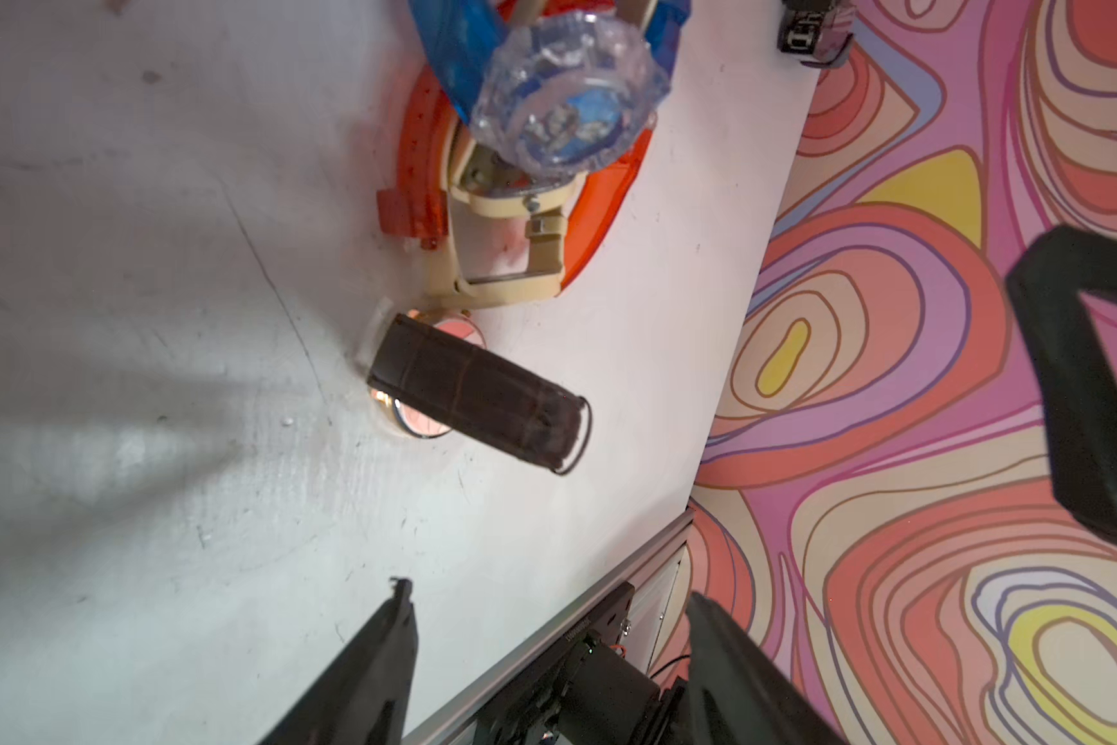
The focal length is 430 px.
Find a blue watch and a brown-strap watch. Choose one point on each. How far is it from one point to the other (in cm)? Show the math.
Blue watch: pixel (564, 113), depth ≈ 9.4 cm
Brown-strap watch: pixel (474, 394), depth ≈ 9.6 cm
Difference in the image plane ≈ 6.1 cm
Depth difference = 9.6 − 9.4 = 0.2 cm
Distance = √(difference in the image plane² + depth difference²) = √(6.1² + 0.2²) = 6.1 cm
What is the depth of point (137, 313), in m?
0.083
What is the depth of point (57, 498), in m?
0.082
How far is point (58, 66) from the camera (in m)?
0.067
